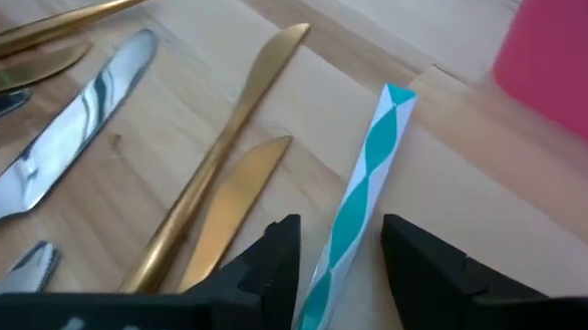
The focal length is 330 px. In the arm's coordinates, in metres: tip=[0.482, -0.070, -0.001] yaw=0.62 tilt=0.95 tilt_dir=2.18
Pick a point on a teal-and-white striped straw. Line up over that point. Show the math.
Teal-and-white striped straw: at (363, 192)
Where the gripper would land: (343, 230)
Gap right in the image ≈ 0.008 m
Gap up in the image ≈ 0.015 m
Image right, in the arm's axes = (cos(yaw), sin(yaw)) = (cos(0.62), sin(0.62)) = (0.814, 0.581)
Image up, in the arm's axes = (-sin(yaw), cos(yaw)) = (-0.581, 0.814)
Move = gap right × image right + gap up × image up = 0.008 × (0.814, 0.581) + 0.015 × (-0.581, 0.814) = (-0.002, 0.017) m
Goal = tip + move = (0.482, -0.070) + (-0.002, 0.017) = (0.480, -0.053) m
Length of the move = √((-0.002)² + 0.017²) = 0.017 m
Lined up before moving (within 0.02 m)? 0.017 < 0.02, so yes
